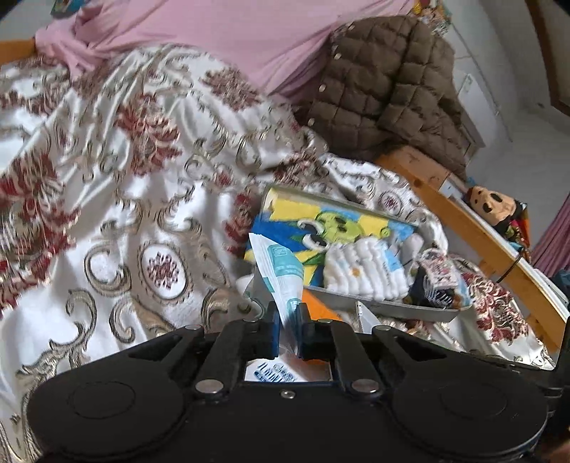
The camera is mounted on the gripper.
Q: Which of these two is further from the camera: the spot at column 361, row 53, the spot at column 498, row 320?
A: the spot at column 361, row 53
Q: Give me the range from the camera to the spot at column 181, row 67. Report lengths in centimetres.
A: ~50.7 centimeters
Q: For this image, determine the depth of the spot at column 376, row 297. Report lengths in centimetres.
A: ~34.5 centimeters
